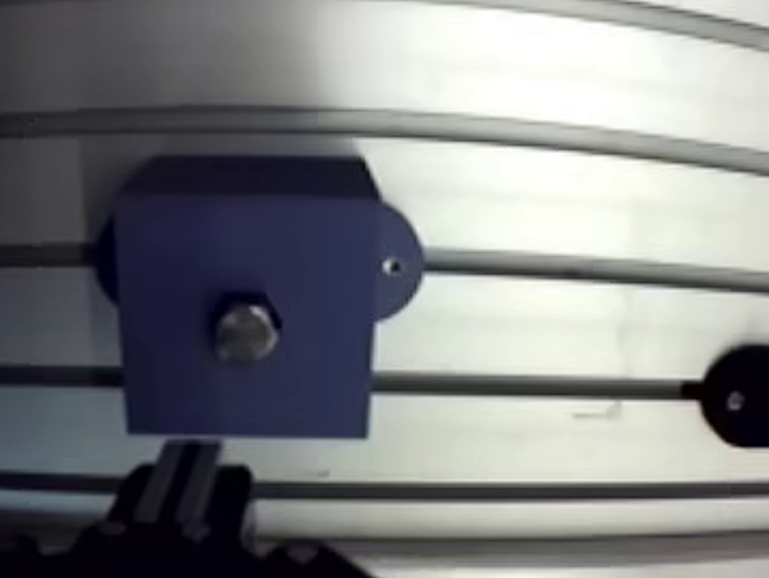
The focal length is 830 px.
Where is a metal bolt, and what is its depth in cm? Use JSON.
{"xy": [243, 334], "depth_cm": 22.9}
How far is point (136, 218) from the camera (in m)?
0.220
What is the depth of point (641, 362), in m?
0.322
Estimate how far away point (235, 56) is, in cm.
26.6
